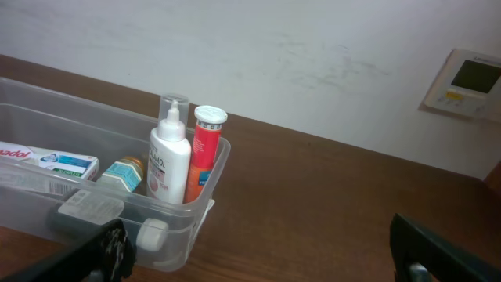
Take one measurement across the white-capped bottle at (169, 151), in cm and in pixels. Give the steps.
True span ≈ 4.6 cm
Endpoints: (150, 150), (190, 153)
Span in pixels = √((190 − 150)² + (153 − 150)²) = 40 px
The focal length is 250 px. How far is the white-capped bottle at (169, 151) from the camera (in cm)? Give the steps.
Distance from the camera = focal length × true span / span in pixels = 250 × 4.6 / 40 = 28.8 cm
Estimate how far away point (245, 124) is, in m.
0.586
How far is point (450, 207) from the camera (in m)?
0.471
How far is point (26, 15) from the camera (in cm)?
59.0
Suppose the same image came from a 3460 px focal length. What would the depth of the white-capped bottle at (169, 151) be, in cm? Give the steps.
Distance from the camera = focal length × true span / span in pixels = 3460 × 4.6 / 40 = 397.9 cm
